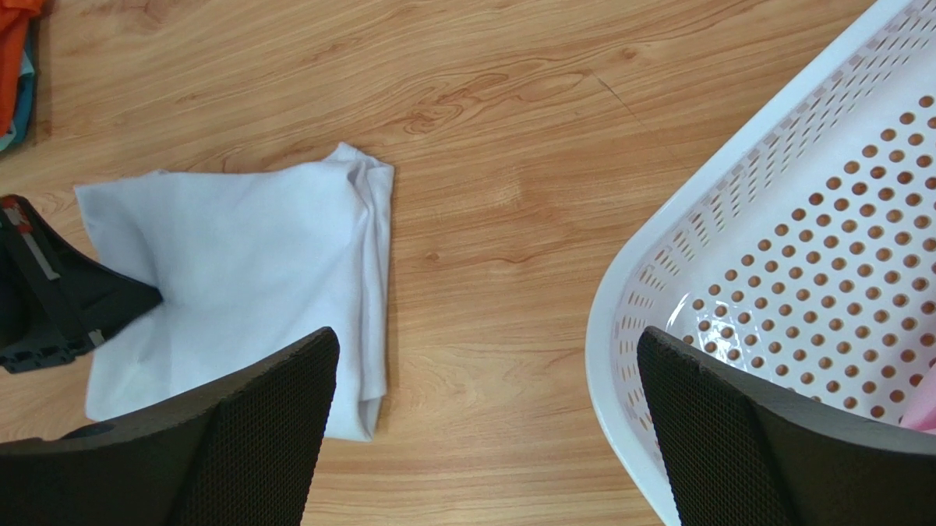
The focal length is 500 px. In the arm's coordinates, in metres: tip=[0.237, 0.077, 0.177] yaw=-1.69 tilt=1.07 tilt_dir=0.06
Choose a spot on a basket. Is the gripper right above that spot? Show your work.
Basket: pixel (750, 210)
Spot straight below the gripper: (577, 349)
Error right in the picture: about 0.099 m
Error up in the picture: about 0.073 m
Picture right, in the arm's axes = (cos(yaw), sin(yaw)) = (cos(-1.69), sin(-1.69)) = (-0.119, -0.993)
Picture up, in the arm's axes = (-sin(yaw), cos(yaw)) = (0.993, -0.119)
Move = error right * picture right + error up * picture up = 0.099 * (-0.119, -0.993) + 0.073 * (0.993, -0.119) = (0.061, -0.107) m
Goal = tip + move = (0.237, 0.077) + (0.061, -0.107) = (0.298, -0.030) m
Distance to move = sqrt(0.061^2 + (-0.107)^2) = 0.123 m
Lined up (within 0.02 m)? 0.123 >= 0.02, so no
